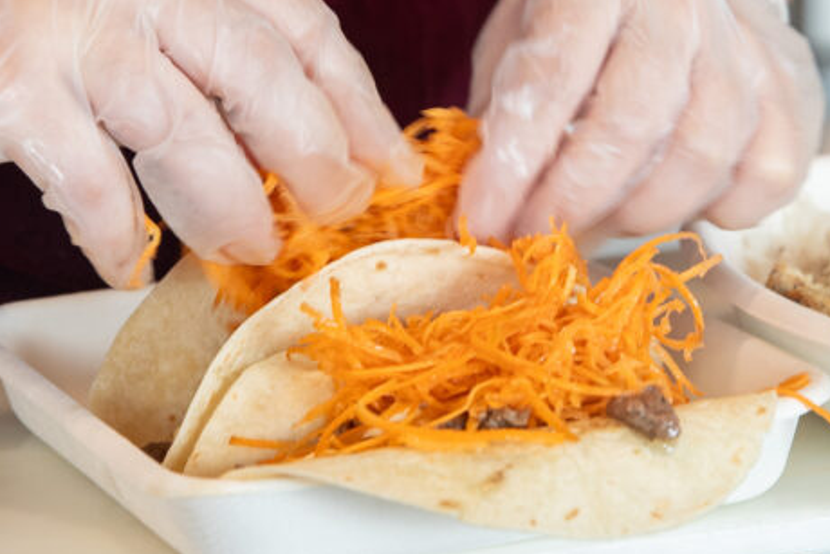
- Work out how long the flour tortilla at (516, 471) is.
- 13.5 centimeters.
